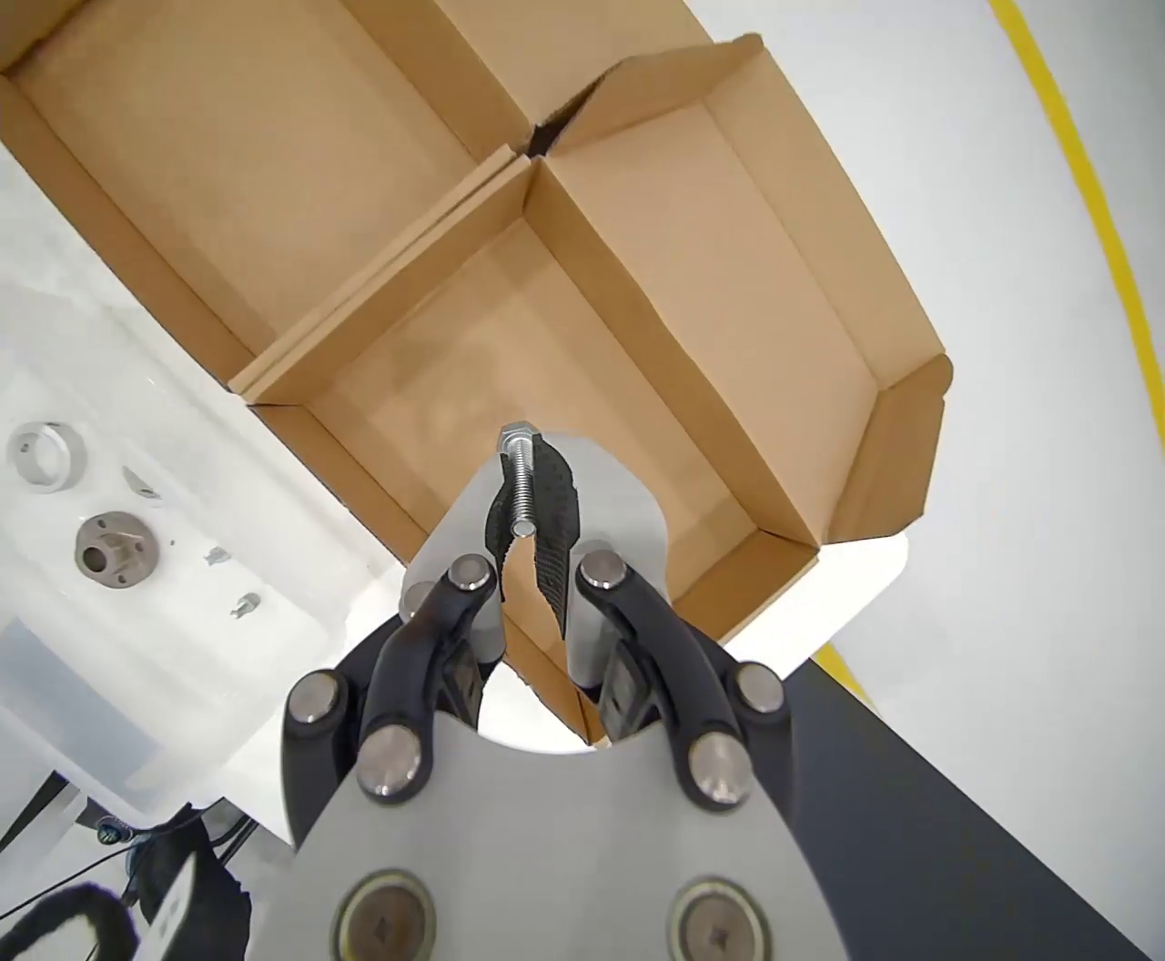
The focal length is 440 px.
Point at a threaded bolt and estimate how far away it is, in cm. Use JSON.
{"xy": [518, 477], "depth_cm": 12.8}
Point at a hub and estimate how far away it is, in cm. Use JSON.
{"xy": [112, 546], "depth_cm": 28.6}
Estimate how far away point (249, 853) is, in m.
1.100
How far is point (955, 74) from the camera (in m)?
0.477
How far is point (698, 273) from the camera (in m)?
0.282
